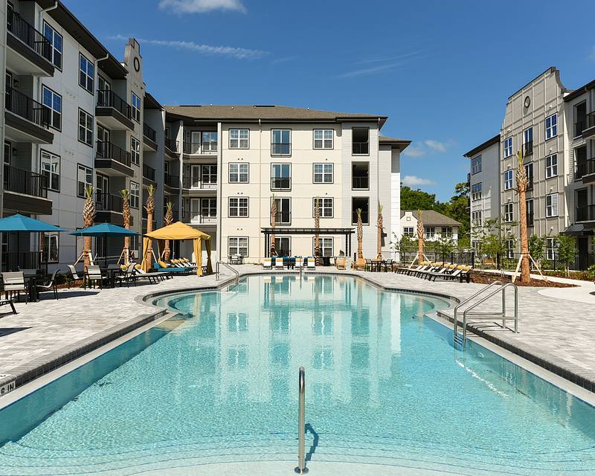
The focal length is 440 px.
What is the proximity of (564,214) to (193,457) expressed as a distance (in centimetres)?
3947

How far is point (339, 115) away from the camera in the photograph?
42.3 meters

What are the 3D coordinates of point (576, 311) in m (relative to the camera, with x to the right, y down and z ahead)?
(7.67, 2.02, 12.08)

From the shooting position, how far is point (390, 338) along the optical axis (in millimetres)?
9828

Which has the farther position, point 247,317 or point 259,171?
point 259,171

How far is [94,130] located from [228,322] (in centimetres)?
2183

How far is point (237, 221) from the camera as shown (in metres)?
42.3

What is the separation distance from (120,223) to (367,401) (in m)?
27.1

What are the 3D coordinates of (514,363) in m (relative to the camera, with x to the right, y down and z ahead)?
(3.58, 2.07, 7.25)

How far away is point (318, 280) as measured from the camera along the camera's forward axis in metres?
25.6

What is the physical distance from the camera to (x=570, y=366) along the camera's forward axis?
6387 millimetres

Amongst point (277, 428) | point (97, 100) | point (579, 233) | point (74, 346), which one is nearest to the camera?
point (277, 428)

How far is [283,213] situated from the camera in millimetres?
42500

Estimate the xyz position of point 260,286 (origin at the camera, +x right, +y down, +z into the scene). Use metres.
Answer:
(-1.82, 2.41, 21.66)

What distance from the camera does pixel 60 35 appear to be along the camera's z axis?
24.1m

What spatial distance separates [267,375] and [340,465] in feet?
9.76

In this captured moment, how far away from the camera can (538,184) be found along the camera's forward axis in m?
39.7

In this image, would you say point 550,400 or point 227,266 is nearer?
point 550,400

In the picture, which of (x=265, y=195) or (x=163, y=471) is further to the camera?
(x=265, y=195)

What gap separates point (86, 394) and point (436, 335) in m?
7.24

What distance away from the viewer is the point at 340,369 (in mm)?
7273

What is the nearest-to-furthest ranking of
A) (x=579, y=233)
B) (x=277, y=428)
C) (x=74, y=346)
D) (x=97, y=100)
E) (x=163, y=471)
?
(x=163, y=471) → (x=277, y=428) → (x=74, y=346) → (x=97, y=100) → (x=579, y=233)

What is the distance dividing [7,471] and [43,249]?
21.1 meters
